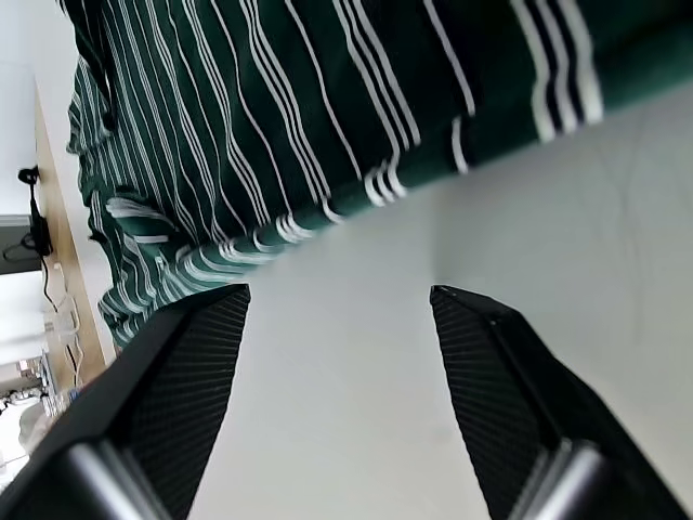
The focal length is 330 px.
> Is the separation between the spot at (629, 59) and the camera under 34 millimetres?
no
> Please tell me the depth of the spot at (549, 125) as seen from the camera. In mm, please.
approx. 78 millimetres
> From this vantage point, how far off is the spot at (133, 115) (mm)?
approx. 263 millimetres
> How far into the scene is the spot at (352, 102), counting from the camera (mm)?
approx. 109 millimetres
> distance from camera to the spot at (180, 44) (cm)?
approx. 19.0 centimetres
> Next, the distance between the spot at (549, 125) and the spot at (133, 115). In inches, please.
approx. 11.9 inches
